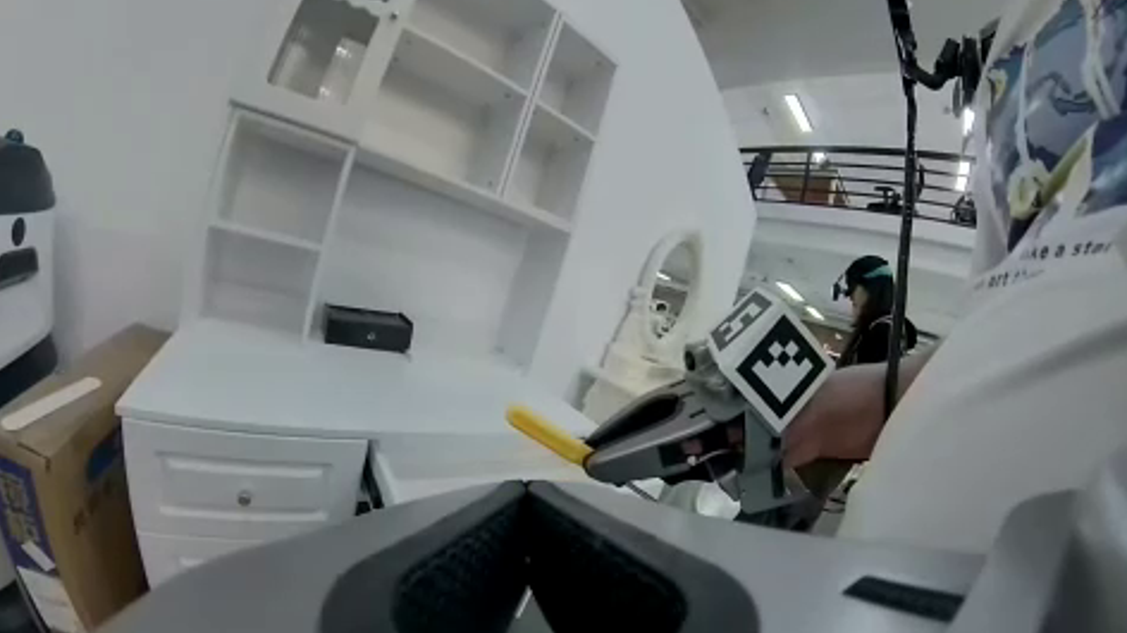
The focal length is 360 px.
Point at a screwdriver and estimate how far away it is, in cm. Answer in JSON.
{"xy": [547, 426], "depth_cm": 26.8}
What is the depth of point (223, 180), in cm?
60.3
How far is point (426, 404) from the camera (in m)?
0.69
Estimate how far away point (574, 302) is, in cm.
143.8
